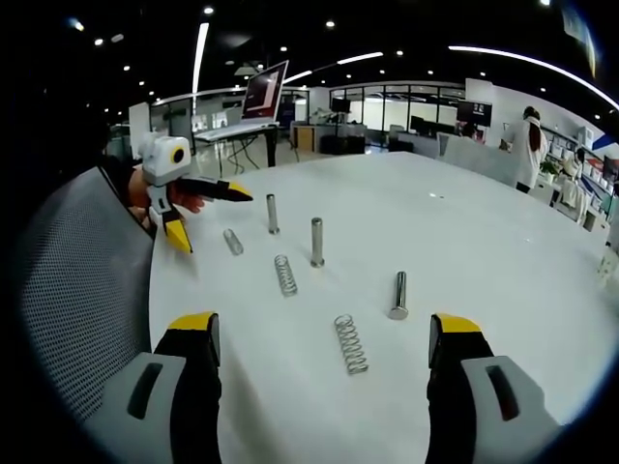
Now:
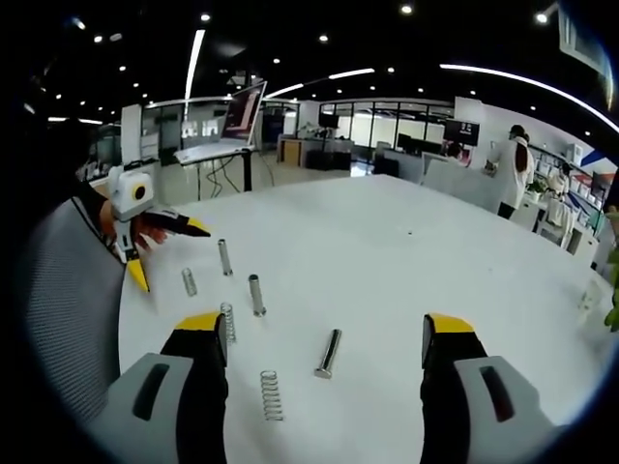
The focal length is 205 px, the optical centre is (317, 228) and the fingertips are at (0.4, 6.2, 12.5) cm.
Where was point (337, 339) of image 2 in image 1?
[403, 280]
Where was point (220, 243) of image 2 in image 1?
[268, 197]
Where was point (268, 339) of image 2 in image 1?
[332, 287]
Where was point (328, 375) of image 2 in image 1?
[404, 313]
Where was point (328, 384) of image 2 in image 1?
[404, 324]
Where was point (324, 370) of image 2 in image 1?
[401, 308]
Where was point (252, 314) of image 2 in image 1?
[310, 265]
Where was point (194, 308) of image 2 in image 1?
[241, 267]
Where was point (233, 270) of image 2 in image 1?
[279, 228]
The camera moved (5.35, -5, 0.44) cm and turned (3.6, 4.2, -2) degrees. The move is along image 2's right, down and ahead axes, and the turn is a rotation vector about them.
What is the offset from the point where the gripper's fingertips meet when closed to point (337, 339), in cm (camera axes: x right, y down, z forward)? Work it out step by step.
Same point in image 1: (403, 280)
Lens distortion: too large to triangulate
Estimated depth ≈ 20.4 cm
Right of the camera ≈ 2.2 cm
Down from the camera ≈ 12.4 cm
Offset = (right, down, depth) − fingertips = (2.2, 12.4, 20.4) − (0.4, 6.2, 12.5) = (1.8, 6.2, 7.9) cm
Between the fingers? no
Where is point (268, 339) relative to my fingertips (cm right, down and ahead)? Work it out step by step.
Same point in image 1: (332, 287)
Lens distortion: too large to triangulate
Estimated depth ≈ 20.1 cm
Right of the camera ≈ -5.5 cm
Down from the camera ≈ 12.5 cm
Offset = (right, down, depth) − fingertips = (-5.5, 12.5, 20.1) − (0.4, 6.2, 12.5) = (-5.9, 6.3, 7.6) cm
Between the fingers? no
